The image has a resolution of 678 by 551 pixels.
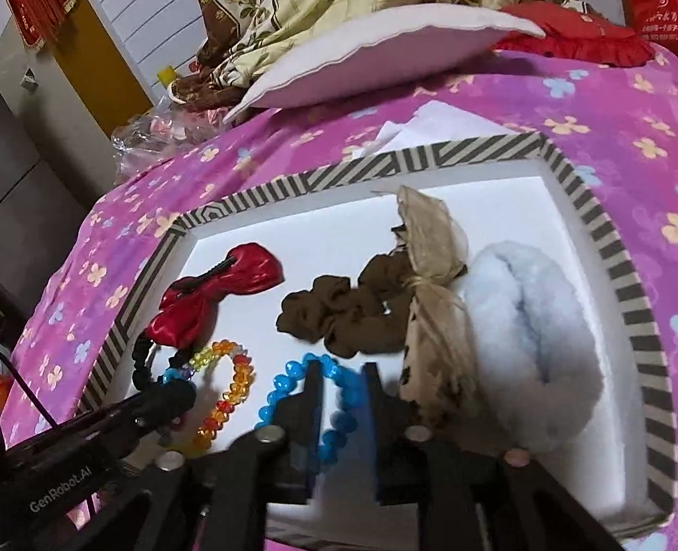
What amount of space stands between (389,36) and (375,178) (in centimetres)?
22.1

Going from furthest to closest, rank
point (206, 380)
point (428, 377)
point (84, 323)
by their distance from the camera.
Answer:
1. point (84, 323)
2. point (206, 380)
3. point (428, 377)

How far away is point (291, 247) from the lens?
24.1 centimetres

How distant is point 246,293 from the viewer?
0.736 feet

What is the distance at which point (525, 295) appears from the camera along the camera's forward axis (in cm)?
10.3

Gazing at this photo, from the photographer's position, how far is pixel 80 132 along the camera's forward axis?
1.068 m

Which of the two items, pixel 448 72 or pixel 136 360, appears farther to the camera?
pixel 448 72

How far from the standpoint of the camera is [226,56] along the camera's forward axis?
29.31 inches

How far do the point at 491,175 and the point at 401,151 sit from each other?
6.7 centimetres

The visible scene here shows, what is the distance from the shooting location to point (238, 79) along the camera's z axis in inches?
26.54

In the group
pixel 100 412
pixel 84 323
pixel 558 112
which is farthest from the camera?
pixel 84 323

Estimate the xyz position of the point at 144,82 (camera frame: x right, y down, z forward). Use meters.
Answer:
(-0.748, -0.759, 0.916)

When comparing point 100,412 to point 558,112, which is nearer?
point 100,412

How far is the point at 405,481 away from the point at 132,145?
37.43 inches

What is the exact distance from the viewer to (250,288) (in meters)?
0.219

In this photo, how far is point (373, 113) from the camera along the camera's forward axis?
0.375 metres

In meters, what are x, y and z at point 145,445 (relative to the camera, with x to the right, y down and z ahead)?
(-0.130, 0.113, 0.166)

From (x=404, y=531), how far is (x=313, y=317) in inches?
4.30

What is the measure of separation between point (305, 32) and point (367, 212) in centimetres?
71.8

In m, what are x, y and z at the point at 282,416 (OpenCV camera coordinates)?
(-0.017, 0.042, 0.088)

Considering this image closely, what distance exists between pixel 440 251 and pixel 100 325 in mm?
375

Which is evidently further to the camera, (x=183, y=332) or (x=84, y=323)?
(x=84, y=323)

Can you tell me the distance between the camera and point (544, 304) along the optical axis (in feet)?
0.313
